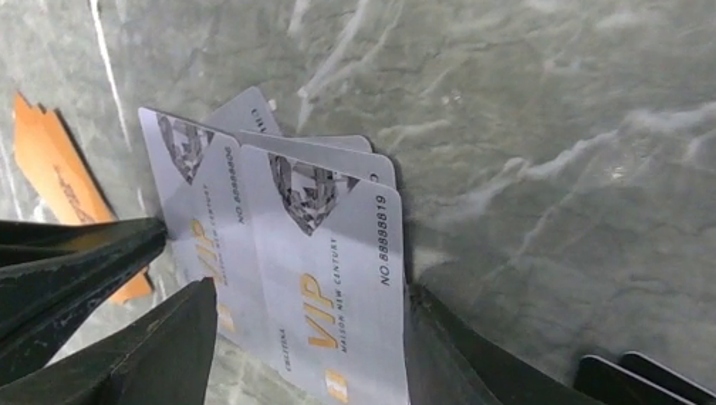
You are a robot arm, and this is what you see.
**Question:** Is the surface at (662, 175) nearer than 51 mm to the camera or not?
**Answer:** no

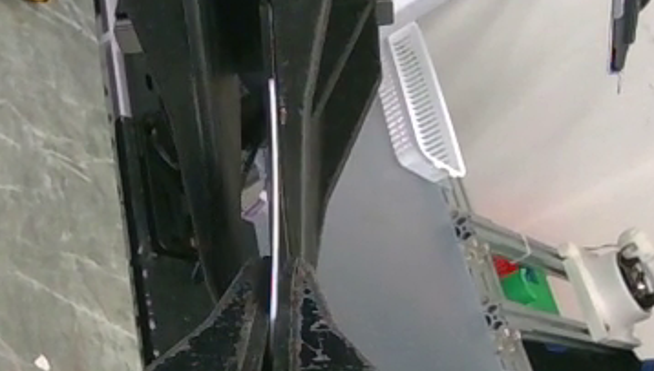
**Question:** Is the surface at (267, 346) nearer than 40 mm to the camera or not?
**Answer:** no

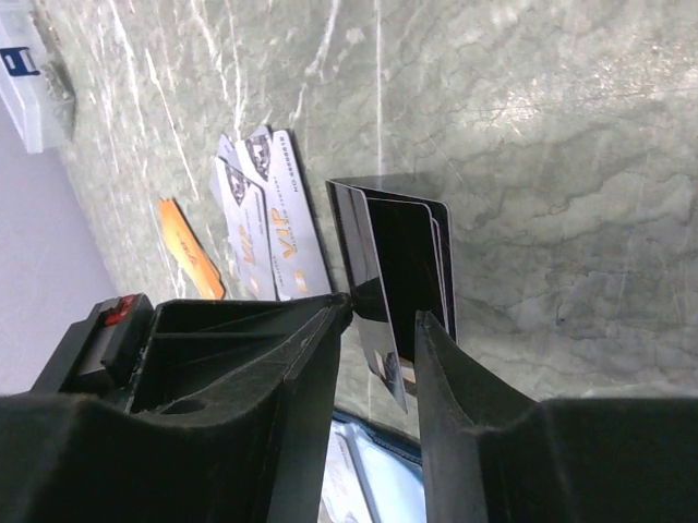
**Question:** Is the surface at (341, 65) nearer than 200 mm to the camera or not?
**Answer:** yes

